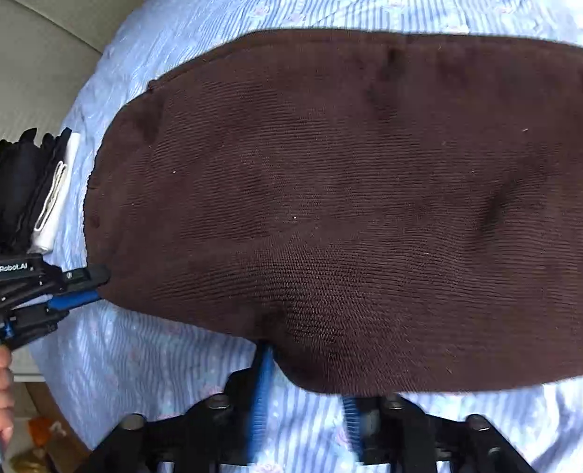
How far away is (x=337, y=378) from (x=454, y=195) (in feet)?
0.315

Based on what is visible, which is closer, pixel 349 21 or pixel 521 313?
pixel 521 313

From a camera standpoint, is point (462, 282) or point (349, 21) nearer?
point (462, 282)

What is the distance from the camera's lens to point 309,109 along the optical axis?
0.157m

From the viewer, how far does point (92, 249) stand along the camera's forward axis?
0.208 metres

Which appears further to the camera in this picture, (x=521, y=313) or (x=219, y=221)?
(x=219, y=221)

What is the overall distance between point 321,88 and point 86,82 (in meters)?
1.000

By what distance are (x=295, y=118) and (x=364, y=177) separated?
0.054 meters

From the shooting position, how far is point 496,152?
0.112 meters

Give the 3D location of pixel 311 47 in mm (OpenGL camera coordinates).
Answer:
(11, 114, -148)

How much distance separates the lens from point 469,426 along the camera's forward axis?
5.5cm

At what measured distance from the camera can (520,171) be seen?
10.3 centimetres

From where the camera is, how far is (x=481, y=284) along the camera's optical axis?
0.097 meters

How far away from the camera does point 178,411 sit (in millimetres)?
192

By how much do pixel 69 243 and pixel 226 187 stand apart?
35.6 cm

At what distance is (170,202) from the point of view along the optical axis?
17.6 cm

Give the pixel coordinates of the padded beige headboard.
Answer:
(8,63)

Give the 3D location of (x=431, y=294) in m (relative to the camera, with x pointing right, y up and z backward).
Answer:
(0.053, -0.021, -0.101)
